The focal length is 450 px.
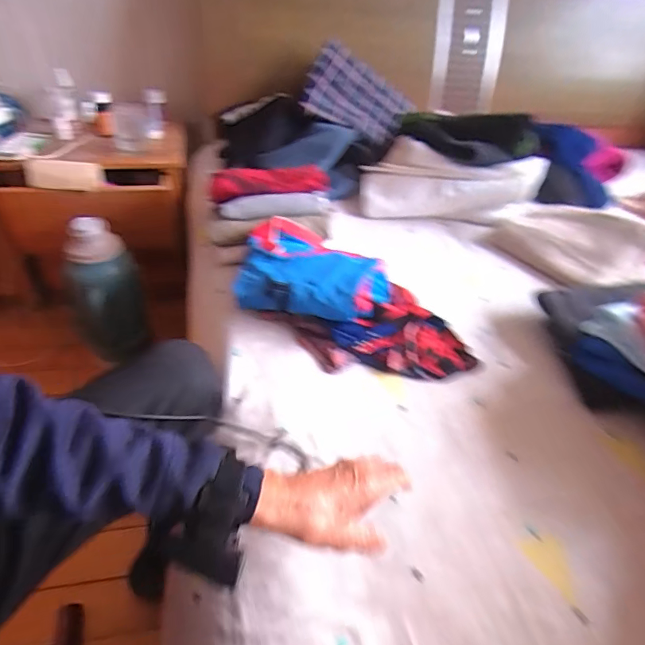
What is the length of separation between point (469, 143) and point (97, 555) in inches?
45.63

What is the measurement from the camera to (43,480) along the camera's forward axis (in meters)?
0.31

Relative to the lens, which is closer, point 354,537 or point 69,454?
point 69,454

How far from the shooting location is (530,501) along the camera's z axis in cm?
56.3

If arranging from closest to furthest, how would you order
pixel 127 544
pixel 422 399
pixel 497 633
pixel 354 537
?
1. pixel 354 537
2. pixel 497 633
3. pixel 422 399
4. pixel 127 544

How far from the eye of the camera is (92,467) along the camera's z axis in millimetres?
319

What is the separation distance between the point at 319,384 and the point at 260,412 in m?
0.10

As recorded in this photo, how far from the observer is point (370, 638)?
0.44 meters

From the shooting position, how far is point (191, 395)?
55.2 cm

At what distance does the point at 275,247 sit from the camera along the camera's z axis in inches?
31.29

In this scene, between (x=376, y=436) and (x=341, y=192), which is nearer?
(x=376, y=436)

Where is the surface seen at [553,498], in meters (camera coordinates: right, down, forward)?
(0.290, 0.222, 0.565)

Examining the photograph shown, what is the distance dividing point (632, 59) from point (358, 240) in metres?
1.12

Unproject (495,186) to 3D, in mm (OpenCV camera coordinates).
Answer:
(405, -319, 1053)

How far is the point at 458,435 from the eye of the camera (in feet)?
2.05

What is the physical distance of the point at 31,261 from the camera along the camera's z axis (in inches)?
45.79

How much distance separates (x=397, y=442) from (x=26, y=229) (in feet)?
3.34

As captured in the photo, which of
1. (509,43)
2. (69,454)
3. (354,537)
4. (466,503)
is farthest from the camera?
(509,43)

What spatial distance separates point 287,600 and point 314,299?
0.41 metres

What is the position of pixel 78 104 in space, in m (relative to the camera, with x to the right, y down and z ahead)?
(-0.643, -0.575, 1.183)

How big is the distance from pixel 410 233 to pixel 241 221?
1.349ft

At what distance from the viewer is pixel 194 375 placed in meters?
0.56

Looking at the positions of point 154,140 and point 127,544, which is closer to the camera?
point 127,544
